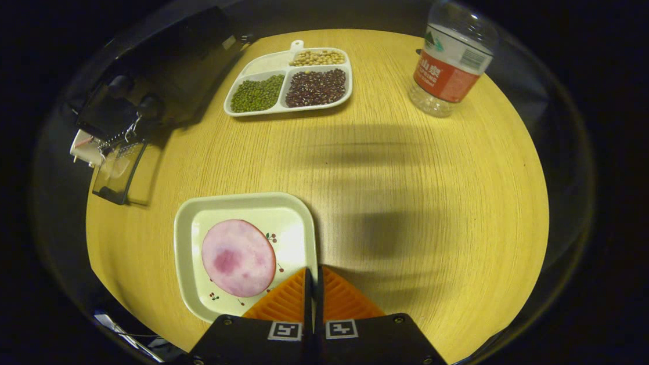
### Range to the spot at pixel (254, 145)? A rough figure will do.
7 inches

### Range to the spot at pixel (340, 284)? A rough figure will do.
4 inches

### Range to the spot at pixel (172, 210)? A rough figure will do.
7 inches

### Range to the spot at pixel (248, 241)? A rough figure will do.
6 inches

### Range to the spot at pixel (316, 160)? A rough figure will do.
7 inches

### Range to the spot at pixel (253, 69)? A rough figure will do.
8 inches

